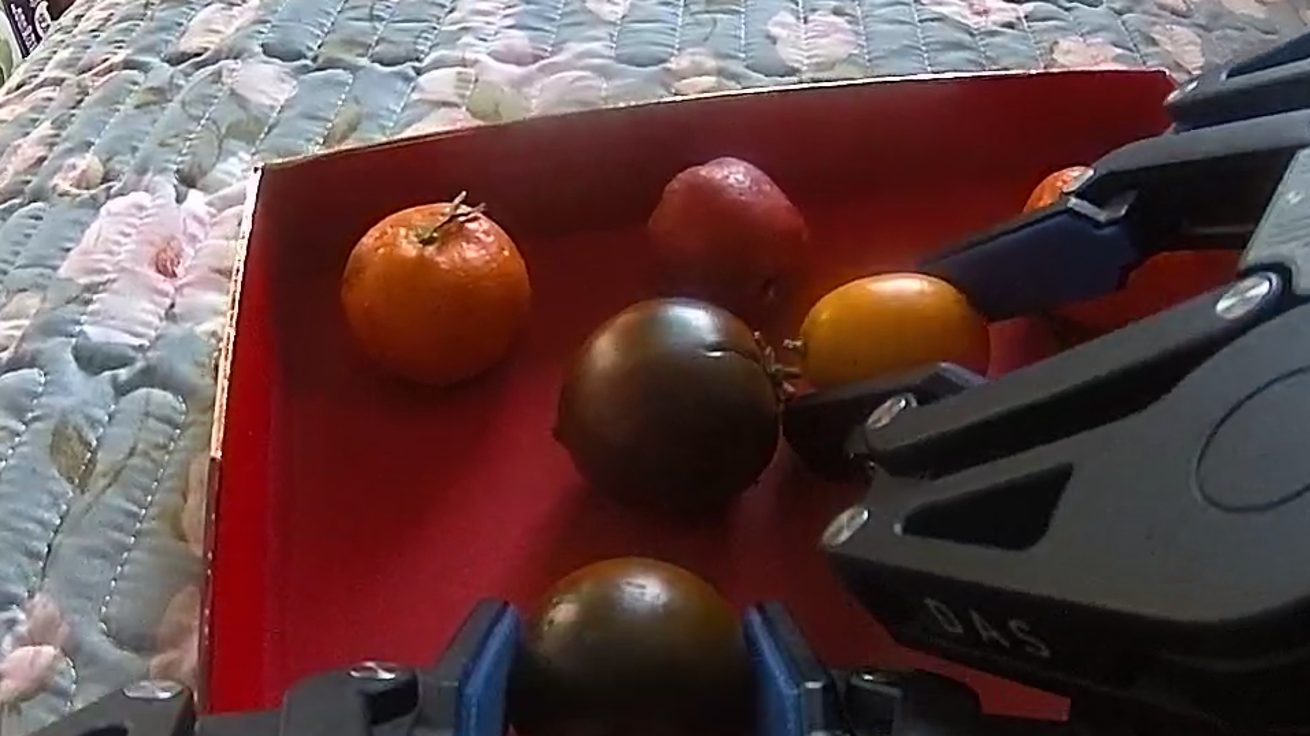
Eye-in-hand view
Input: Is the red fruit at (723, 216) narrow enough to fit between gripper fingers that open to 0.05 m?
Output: Yes
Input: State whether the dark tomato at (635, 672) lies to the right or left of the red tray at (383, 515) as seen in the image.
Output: Right
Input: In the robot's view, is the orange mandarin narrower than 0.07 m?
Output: Yes
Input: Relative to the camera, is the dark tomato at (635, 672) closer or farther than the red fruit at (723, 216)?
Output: Closer
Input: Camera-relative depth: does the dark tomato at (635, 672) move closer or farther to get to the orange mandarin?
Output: Farther
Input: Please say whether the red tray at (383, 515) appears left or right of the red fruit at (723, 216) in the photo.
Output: Left
